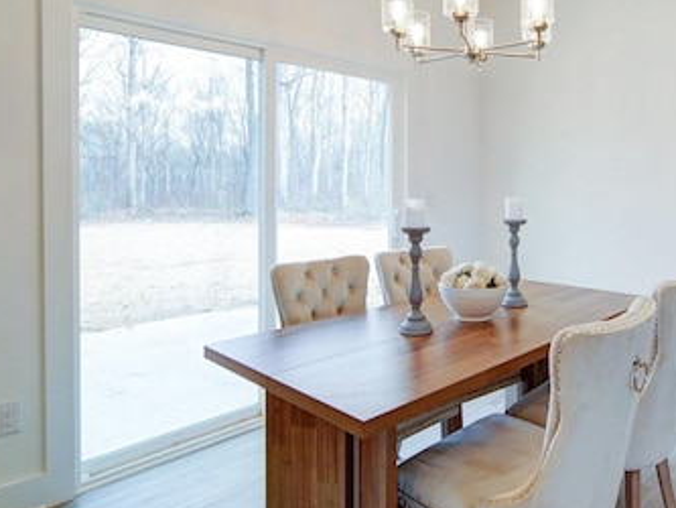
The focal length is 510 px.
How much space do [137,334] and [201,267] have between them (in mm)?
415

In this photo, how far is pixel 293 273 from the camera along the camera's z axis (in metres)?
2.24

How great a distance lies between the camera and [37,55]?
235 centimetres

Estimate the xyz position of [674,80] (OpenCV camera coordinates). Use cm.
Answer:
(209, -108, 271)

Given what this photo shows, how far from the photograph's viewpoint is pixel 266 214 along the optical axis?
3.07m

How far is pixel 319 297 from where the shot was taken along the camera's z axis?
7.56ft

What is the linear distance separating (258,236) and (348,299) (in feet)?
2.99

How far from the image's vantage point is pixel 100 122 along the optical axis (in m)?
2.61

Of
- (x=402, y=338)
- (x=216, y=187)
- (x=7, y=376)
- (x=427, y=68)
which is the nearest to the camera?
(x=402, y=338)

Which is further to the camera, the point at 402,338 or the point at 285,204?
the point at 285,204

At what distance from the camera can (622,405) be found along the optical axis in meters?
1.20

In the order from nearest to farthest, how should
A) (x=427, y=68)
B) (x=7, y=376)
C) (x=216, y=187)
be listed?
(x=7, y=376) → (x=216, y=187) → (x=427, y=68)

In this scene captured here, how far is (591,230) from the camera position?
130 inches

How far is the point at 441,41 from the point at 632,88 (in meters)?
1.48

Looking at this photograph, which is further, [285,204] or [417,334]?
[285,204]

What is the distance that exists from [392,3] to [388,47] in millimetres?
1488

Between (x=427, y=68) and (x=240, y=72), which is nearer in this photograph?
(x=240, y=72)

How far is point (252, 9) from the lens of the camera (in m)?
2.85

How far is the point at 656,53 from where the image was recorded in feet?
9.13

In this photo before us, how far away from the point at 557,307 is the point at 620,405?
0.98 metres

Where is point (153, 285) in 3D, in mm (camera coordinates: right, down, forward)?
(-839, 124, 2844)

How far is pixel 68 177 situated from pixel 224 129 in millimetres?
776

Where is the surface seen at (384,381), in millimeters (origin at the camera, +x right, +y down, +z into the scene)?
(147, 337, 1464)
